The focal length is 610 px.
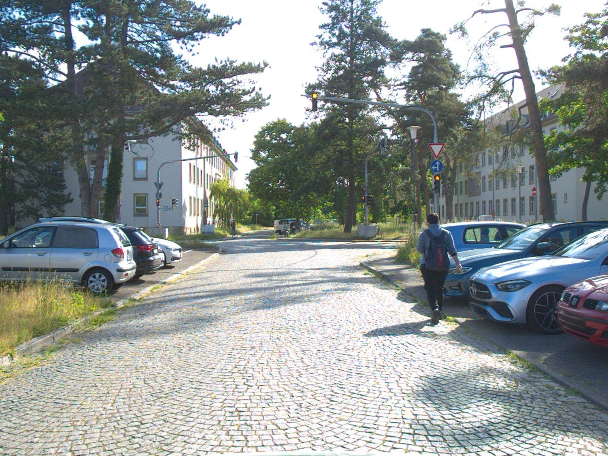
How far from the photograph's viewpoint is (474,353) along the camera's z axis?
7381mm

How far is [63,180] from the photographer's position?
61.2m

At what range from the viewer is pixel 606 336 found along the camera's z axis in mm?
6728

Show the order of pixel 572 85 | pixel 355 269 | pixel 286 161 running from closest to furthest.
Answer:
pixel 572 85 → pixel 355 269 → pixel 286 161

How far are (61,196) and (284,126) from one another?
2638cm

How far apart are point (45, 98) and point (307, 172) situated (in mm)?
29735

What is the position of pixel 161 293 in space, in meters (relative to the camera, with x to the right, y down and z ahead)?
(-3.28, 1.43, 14.12)

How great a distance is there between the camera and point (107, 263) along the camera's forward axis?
1298cm

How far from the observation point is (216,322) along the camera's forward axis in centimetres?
944

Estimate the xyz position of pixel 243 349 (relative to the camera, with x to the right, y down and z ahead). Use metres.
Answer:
(-0.72, 1.38, 7.31)

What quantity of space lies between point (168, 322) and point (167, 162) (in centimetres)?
4443

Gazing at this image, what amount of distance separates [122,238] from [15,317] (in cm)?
559

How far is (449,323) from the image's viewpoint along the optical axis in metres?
9.77

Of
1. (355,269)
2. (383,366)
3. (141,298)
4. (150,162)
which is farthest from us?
(150,162)

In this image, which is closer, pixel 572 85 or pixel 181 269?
pixel 572 85

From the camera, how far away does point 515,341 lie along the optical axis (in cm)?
810

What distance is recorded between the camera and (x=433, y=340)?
26.5ft

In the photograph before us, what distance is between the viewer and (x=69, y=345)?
813 cm

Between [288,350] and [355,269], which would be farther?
[355,269]

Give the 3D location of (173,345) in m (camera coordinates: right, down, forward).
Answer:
(-1.64, 1.40, 7.67)

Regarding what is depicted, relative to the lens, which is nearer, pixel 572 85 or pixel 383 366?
pixel 383 366

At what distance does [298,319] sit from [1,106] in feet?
75.0

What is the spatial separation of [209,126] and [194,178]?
35.9m
